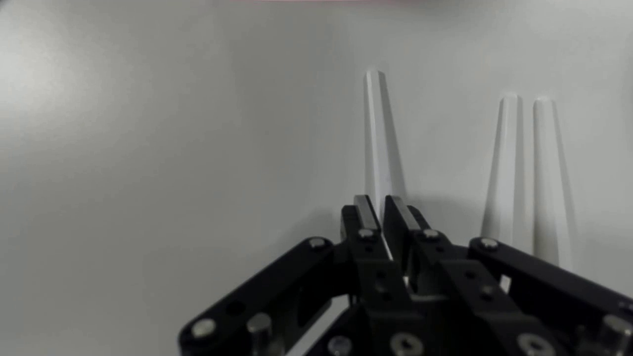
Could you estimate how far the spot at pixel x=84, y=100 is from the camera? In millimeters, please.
Close to 200 mm.
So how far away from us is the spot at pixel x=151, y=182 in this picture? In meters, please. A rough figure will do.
Approximately 0.20 m.
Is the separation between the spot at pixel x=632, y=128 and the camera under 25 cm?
Yes
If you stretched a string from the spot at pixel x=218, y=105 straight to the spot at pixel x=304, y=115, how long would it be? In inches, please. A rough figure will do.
roughly 2 in
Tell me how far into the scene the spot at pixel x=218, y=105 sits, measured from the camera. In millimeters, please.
That's 191 mm.
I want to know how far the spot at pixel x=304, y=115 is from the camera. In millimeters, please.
That's 186 mm.
